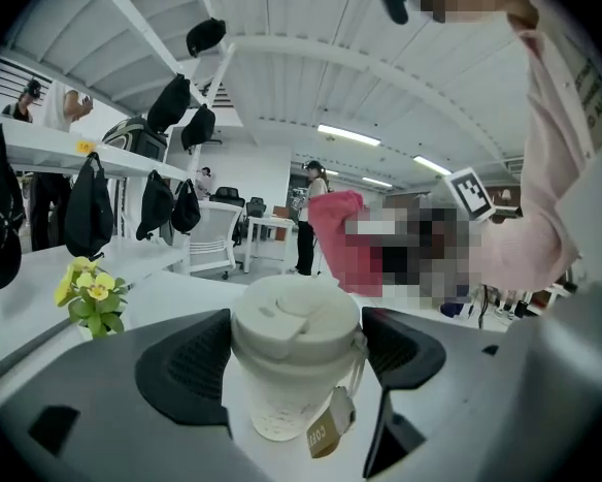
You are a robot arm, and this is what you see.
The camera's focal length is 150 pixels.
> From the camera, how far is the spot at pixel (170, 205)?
roughly 0.482m
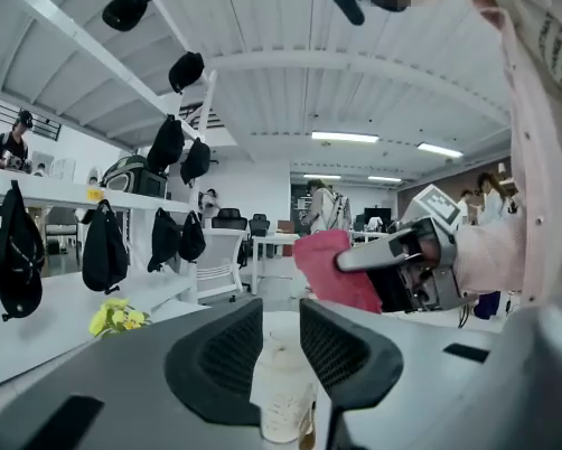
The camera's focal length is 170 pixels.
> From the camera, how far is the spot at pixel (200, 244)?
roughly 0.907m
